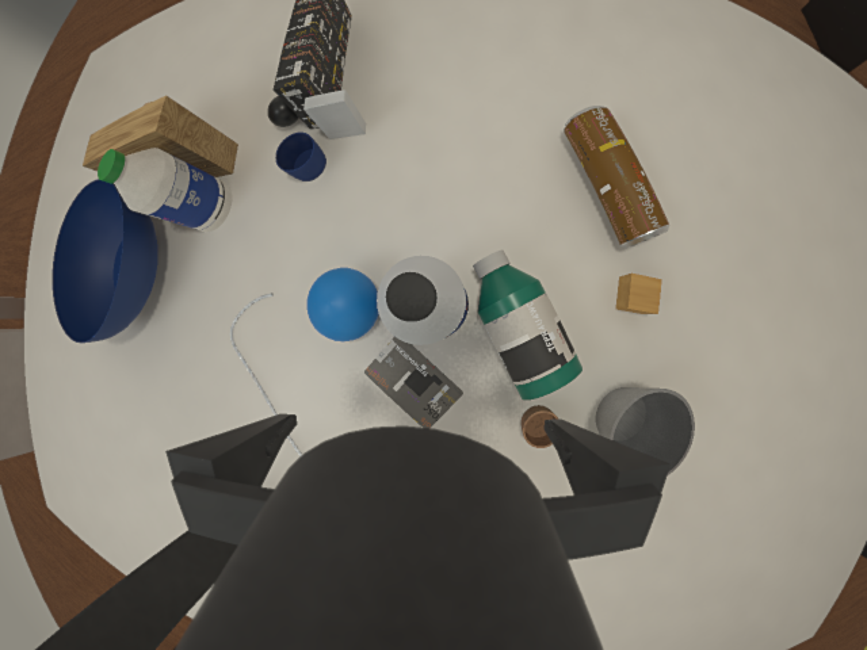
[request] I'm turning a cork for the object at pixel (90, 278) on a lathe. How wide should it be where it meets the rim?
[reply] 21 centimeters
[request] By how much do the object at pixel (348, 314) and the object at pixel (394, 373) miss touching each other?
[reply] 3 centimeters
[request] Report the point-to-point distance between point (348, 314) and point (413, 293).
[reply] 10 centimeters
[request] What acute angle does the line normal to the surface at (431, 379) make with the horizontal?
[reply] 90 degrees
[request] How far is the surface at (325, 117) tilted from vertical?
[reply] 0 degrees
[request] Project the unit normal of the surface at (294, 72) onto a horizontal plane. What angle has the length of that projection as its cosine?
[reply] 90 degrees
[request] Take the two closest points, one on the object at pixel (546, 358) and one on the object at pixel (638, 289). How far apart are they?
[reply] 6 centimeters
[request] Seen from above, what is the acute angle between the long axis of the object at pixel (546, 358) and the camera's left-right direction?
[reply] 62 degrees
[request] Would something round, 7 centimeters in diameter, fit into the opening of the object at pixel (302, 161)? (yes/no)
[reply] No
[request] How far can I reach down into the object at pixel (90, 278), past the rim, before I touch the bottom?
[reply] 9 centimeters
